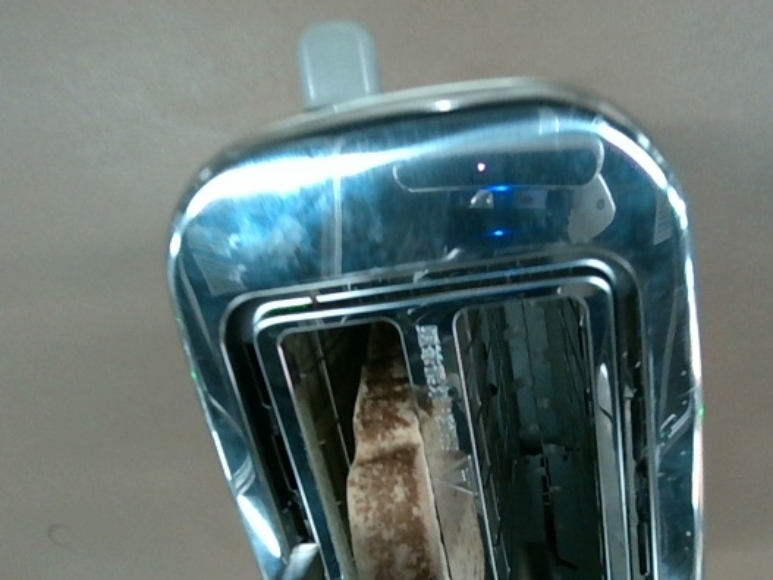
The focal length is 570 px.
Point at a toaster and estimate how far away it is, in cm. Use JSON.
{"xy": [497, 223], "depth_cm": 14.7}
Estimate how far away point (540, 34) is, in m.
0.290
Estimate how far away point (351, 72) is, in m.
0.184
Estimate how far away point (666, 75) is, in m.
0.292
